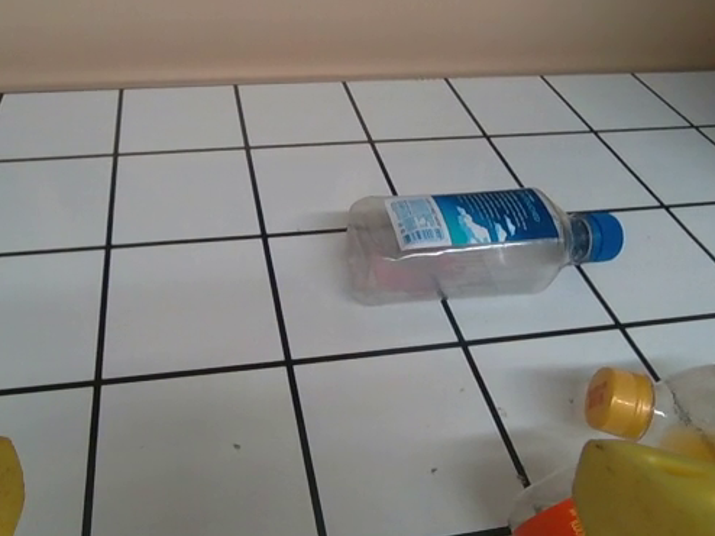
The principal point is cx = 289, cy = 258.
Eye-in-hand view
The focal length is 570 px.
Input: From the gripper's fingertips, what is the position of the blue-labelled bottle, in centimetres? Axes: x right, y down, z forward.
Output: (9.8, -4.2, 21.4)
